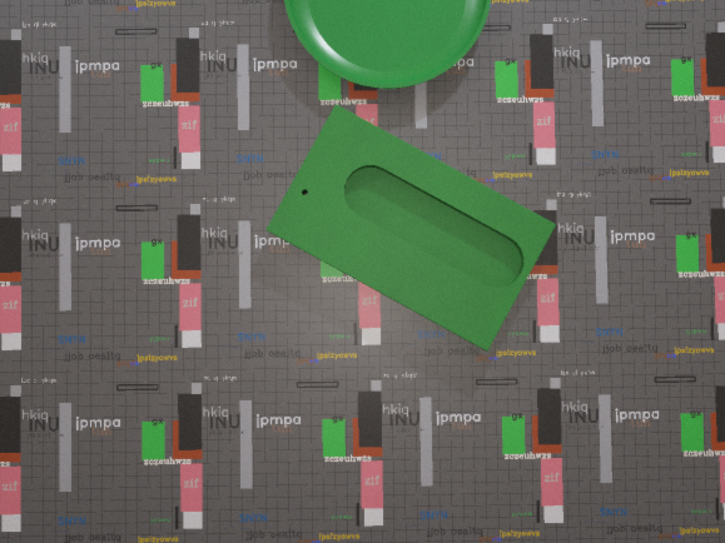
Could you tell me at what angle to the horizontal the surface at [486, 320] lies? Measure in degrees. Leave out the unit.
0
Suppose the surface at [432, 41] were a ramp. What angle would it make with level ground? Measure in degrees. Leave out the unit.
0
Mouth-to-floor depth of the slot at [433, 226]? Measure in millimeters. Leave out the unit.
9
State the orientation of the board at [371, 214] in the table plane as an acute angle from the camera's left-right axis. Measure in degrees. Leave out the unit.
29
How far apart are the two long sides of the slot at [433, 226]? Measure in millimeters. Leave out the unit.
44
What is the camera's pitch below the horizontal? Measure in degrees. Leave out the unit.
88
